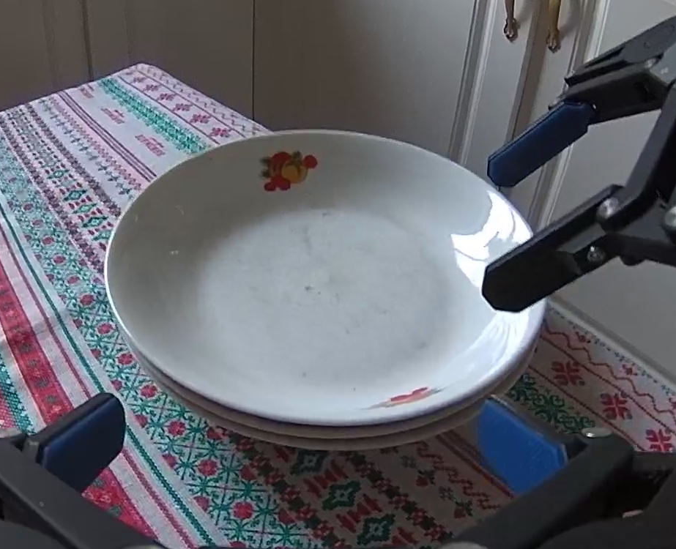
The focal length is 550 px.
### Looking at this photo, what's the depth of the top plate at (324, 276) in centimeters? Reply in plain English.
Depth: 25.1 centimeters.

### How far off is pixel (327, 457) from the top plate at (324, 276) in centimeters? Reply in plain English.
roughly 8.6 centimeters

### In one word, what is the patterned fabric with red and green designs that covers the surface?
Tablecloth

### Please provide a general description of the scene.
A stack of white plates with colourful fruit-like decorations rests on a table covered with a patterned cloth. Black gripper parts with blue pads extend into the view from the lower corners and the right side. Pale panelled cabinet doors with metal handles stand in the background.

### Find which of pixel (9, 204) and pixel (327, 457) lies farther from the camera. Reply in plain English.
Probably pixel (9, 204).

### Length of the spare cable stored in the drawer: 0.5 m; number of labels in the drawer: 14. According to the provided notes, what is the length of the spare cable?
0.5 m

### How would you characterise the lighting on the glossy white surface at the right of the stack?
Bright light is reflected there as strong, whitish highlights.

